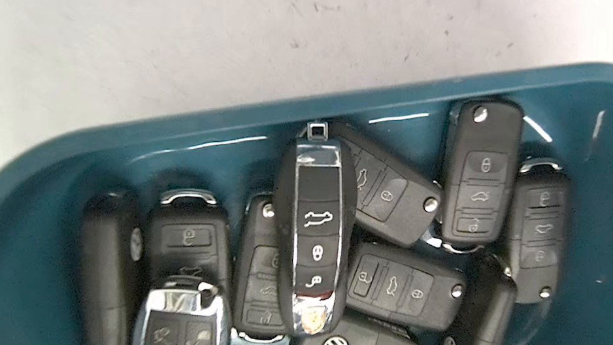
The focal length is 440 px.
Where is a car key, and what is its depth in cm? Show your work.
Position in the image: (403, 287)
Opposite edges: (393, 321), (413, 252)
Span in the image = √((413 − 393)² + (321 − 252)²) = 72 px
Physical span ≈ 3.1 cm
Distance = focal length × physical span ÷ span in the image = 440 × 3.1 ÷ 72 = 18.9 cm
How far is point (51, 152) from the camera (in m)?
0.112
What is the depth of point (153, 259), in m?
0.172
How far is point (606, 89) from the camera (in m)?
0.155
